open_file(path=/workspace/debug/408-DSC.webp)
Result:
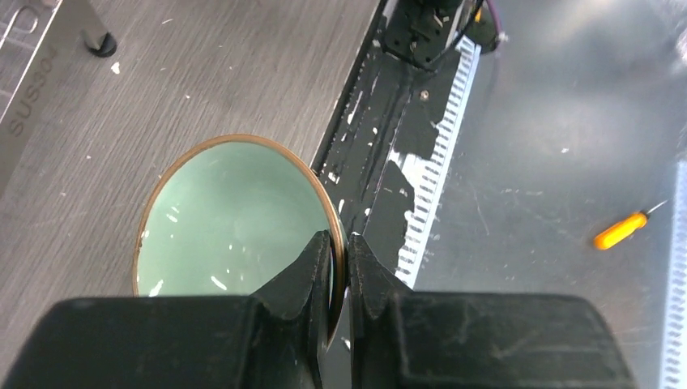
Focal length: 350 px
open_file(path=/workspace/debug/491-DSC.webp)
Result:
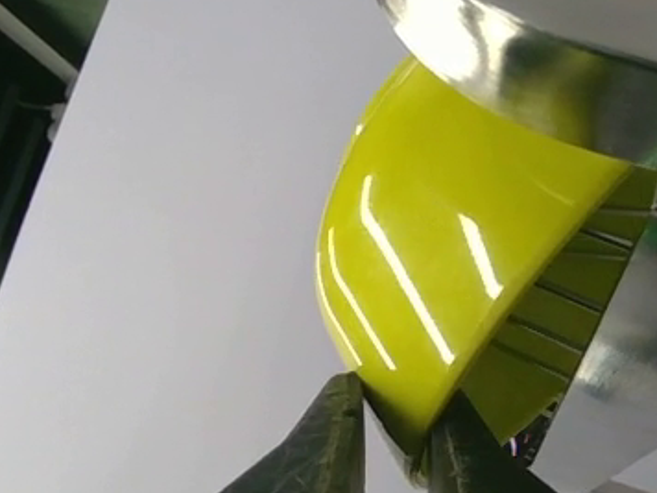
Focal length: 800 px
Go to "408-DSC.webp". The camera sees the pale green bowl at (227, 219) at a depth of 7 inches.
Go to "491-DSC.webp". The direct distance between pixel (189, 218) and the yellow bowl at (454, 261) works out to 28 inches.
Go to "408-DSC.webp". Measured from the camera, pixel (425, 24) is 16 inches away.
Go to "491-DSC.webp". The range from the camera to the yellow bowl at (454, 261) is 5 inches.
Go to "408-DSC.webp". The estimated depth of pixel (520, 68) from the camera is 17 inches.
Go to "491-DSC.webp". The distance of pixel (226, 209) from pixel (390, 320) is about 27 inches.
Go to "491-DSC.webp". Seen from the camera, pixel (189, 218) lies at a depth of 32 inches.
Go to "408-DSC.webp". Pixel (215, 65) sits 13 inches from the camera.
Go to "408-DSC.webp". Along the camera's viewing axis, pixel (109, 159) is 11 inches out.
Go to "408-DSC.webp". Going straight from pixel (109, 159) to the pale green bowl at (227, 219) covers 7 inches.
